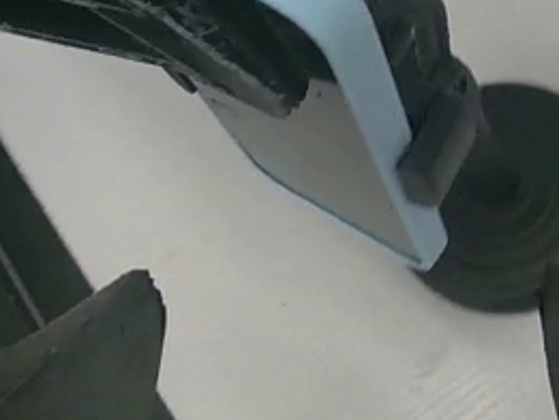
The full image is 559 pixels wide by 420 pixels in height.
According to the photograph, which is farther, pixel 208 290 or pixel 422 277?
pixel 208 290

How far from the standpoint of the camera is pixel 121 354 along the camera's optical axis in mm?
128

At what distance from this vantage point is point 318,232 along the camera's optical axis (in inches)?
16.64

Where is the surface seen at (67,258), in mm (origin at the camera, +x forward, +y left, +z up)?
(461, 113, -25)

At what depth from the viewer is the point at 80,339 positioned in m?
0.112

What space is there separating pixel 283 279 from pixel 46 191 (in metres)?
0.150

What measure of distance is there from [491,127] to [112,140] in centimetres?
20.9

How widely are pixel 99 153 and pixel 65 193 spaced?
2.9 centimetres

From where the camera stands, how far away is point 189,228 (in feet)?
1.458

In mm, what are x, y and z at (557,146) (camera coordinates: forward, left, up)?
(387, -133, 30)

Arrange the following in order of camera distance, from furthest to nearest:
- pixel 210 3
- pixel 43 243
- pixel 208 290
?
pixel 43 243
pixel 208 290
pixel 210 3

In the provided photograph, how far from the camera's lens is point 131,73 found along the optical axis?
0.484 meters

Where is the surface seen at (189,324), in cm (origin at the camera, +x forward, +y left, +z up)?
(42.8, 4.4, -5.7)

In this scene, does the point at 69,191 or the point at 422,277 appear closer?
the point at 422,277

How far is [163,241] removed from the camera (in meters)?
0.447

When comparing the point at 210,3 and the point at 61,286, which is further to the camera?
the point at 61,286

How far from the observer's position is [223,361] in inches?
16.43

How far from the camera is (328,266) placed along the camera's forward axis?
41.6 cm

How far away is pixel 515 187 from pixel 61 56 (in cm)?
27.7

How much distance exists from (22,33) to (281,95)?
0.064 meters

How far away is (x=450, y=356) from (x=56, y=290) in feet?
0.692

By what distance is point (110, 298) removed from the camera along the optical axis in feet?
0.429

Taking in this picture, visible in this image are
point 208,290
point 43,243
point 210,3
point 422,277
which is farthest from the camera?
point 43,243
